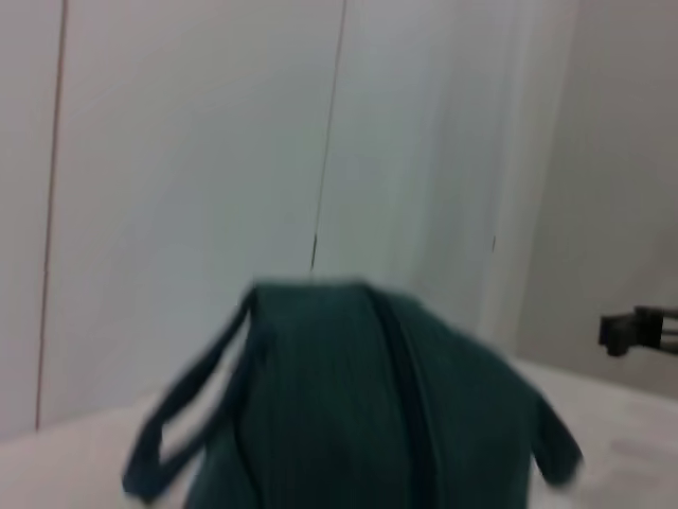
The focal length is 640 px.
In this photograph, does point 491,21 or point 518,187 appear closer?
point 491,21

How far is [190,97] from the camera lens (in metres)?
0.58

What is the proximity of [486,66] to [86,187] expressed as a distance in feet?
2.69

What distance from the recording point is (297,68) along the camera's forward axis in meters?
0.70

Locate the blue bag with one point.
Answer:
[359, 414]

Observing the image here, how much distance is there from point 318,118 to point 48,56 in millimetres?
347

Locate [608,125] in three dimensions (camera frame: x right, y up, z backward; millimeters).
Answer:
(640, 306, -1509)

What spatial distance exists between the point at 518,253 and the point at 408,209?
0.60 m

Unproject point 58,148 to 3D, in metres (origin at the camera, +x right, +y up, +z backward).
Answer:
(-0.205, 0.081, -0.488)

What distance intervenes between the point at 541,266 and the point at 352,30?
98.3 cm

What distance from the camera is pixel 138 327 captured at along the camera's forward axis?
0.59m

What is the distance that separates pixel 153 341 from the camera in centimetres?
61.4

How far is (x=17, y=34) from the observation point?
0.44m

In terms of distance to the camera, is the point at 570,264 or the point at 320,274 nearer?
the point at 320,274

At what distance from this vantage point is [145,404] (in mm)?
569

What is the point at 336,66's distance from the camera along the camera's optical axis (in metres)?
0.77

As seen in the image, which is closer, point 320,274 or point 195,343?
point 195,343

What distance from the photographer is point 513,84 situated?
1261 millimetres
